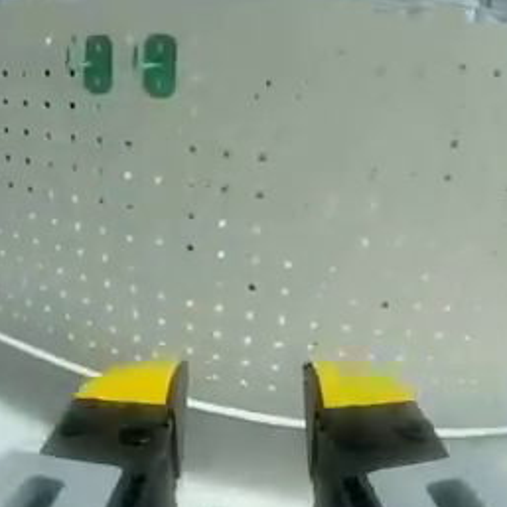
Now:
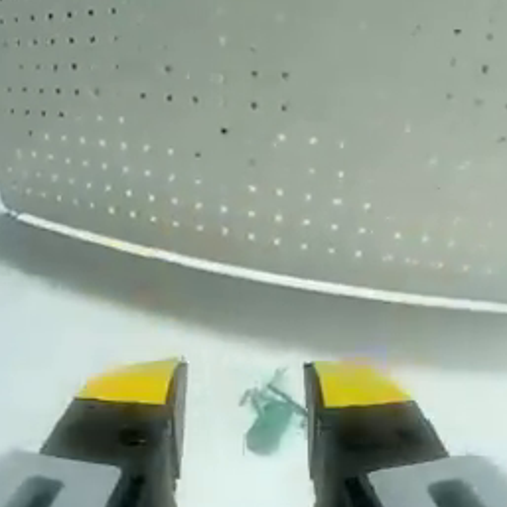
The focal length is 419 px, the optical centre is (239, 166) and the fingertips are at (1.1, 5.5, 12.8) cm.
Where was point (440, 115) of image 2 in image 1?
[395, 237]
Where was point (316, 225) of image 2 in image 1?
[264, 342]
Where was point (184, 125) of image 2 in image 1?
[124, 246]
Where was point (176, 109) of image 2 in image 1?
[117, 230]
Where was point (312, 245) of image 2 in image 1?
[257, 361]
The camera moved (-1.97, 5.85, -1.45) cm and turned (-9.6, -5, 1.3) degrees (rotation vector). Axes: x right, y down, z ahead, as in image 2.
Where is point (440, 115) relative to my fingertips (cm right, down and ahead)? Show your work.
In image 1: (395, 237)
Lens distortion: too large to triangulate
Depth: about 29.5 cm
Right of the camera: about 15.5 cm
Down from the camera: about -4.0 cm
Offset = (right, down, depth) - fingertips = (15.5, -4.0, 29.5) - (1.1, 5.5, 12.8) = (14.4, -9.5, 16.7) cm
Between the fingers? no
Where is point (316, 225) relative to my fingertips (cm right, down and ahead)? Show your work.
In image 1: (264, 342)
Lens distortion: too large to triangulate
Depth: about 36.6 cm
Right of the camera: about 6.8 cm
Down from the camera: about 5.3 cm
Offset = (right, down, depth) - fingertips = (6.8, 5.3, 36.6) - (1.1, 5.5, 12.8) = (5.7, -0.2, 23.8) cm
Between the fingers? no
